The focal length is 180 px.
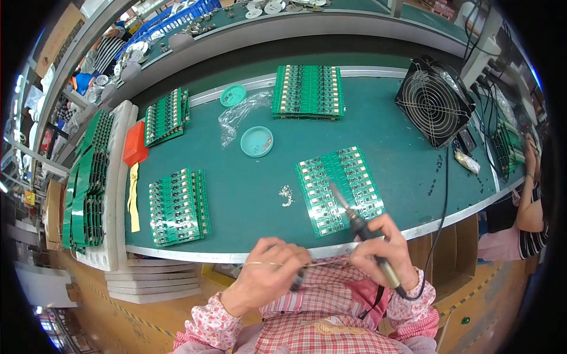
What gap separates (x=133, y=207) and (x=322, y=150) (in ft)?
1.64

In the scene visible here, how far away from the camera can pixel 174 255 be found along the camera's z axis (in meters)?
0.32

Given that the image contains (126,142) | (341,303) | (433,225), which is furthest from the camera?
(126,142)

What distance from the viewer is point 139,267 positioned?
60.2 cm

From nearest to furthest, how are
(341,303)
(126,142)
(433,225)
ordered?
(433,225), (341,303), (126,142)

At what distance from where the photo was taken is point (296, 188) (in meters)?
0.32

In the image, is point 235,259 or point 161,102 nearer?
point 235,259

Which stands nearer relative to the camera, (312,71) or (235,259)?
(235,259)

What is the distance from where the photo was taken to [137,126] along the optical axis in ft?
1.32

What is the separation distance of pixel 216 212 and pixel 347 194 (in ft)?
0.83

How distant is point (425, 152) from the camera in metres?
0.30

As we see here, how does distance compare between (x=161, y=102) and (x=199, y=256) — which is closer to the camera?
(x=199, y=256)

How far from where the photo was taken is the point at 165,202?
327mm

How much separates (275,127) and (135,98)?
637 mm

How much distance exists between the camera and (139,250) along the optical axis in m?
0.34

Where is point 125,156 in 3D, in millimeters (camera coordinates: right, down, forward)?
(-442, -69, 385)

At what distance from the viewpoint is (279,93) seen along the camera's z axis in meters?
0.35

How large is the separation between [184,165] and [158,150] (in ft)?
0.41

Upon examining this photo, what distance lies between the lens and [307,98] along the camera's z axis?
0.34 m

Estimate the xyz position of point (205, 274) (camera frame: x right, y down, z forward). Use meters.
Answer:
(-0.410, 0.535, 0.869)

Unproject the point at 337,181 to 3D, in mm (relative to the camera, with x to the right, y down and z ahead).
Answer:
(106, 2, 314)

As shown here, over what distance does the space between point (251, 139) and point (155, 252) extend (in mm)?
350

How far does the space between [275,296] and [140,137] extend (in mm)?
517
